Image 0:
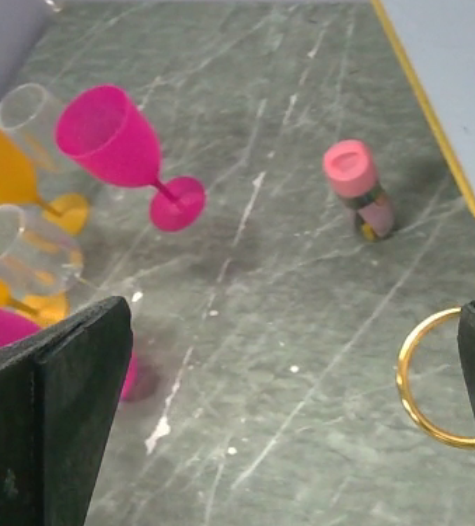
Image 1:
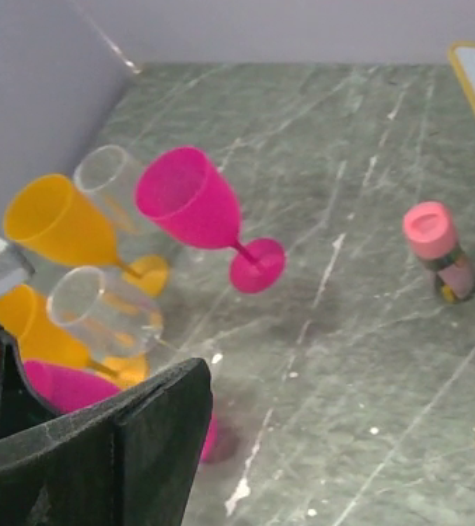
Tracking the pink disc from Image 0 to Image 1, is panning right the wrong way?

no

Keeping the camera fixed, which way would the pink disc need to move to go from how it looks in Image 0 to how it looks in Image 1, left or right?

right

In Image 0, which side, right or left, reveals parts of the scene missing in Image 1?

right

